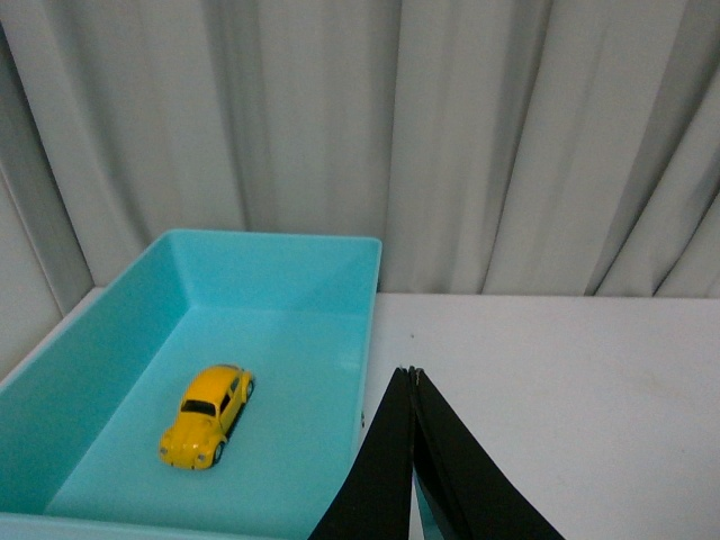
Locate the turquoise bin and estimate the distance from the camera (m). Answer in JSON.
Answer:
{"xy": [125, 305], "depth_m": 0.418}

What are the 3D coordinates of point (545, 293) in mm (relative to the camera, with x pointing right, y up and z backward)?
(233, -21, -562)

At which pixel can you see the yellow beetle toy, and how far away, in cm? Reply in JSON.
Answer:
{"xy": [208, 415], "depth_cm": 35.9}

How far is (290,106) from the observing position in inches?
17.02

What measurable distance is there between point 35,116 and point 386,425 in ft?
1.770

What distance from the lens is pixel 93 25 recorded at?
41.0 centimetres

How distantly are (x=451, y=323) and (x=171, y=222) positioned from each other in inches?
13.58

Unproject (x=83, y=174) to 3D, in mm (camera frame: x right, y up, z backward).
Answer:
(-300, 110, -484)

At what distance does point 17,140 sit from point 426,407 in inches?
21.19

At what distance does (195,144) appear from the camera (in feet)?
1.478

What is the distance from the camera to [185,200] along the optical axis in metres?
0.488

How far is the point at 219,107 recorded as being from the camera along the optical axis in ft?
1.407

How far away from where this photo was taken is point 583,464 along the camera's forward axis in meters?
0.374

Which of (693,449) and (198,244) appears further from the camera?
(198,244)

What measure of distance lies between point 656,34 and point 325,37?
0.287m

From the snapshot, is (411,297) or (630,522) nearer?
(630,522)

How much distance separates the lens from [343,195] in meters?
0.488

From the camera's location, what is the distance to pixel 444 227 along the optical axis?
0.509 metres

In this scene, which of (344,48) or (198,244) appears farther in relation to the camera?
(198,244)
